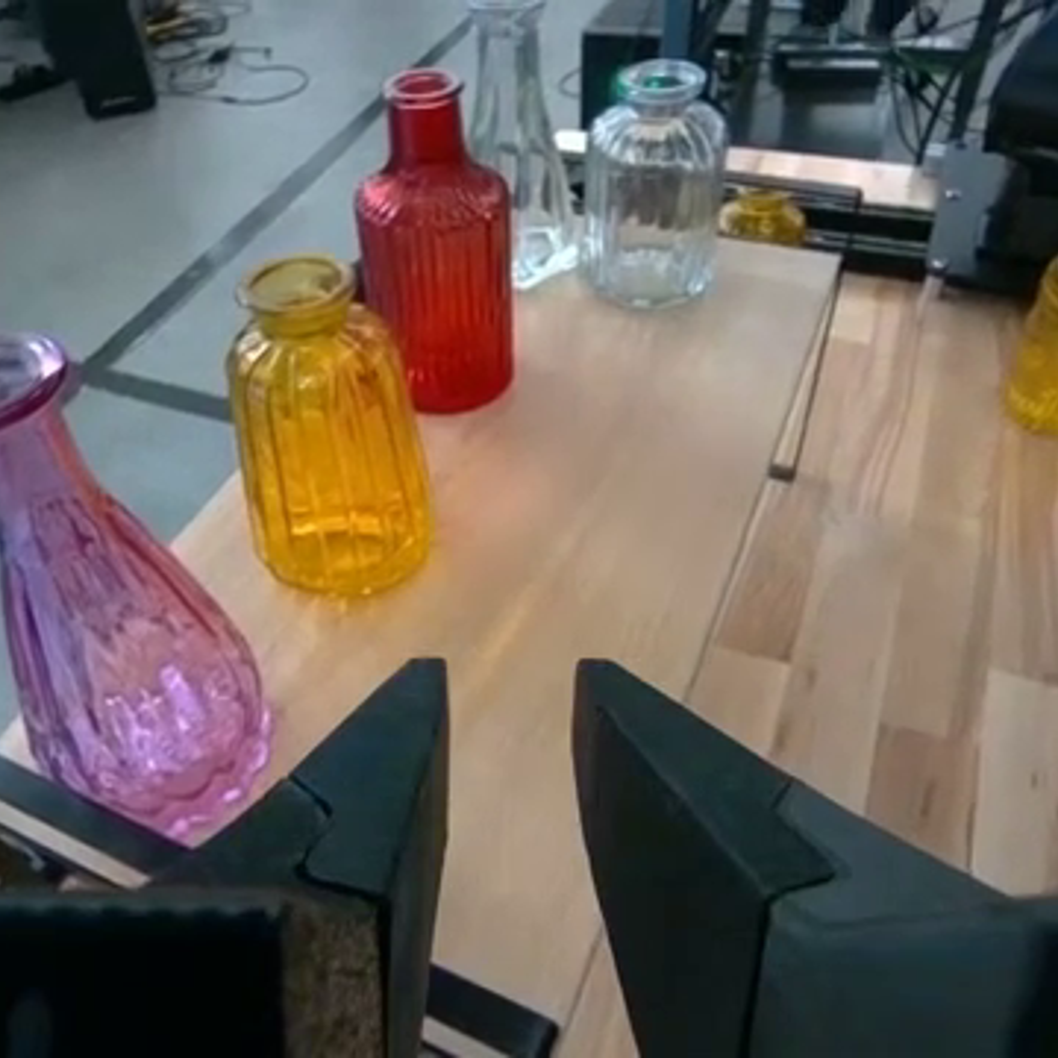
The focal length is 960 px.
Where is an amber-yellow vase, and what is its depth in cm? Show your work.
Pixel: (333, 474)
Opposite edges: (291, 260), (357, 594)
Size in the image = √((357 - 291)² + (594 - 260)²) = 340 px
Physical size ≈ 11.3 cm
Distance = focal length × physical size / size in the image = 960 × 11.3 / 340 = 31.9 cm
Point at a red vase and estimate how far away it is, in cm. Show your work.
Pixel: (433, 201)
Opposite edges: (430, 71), (438, 409)
Size in the image = √((438 - 430)² + (409 - 71)²) = 338 px
Physical size ≈ 12.7 cm
Distance = focal length × physical size / size in the image = 960 × 12.7 / 338 = 36.1 cm
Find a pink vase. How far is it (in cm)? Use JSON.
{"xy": [130, 659], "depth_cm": 23.9}
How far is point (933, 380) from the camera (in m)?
0.620
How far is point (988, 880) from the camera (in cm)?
39.2
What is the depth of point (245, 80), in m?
3.581
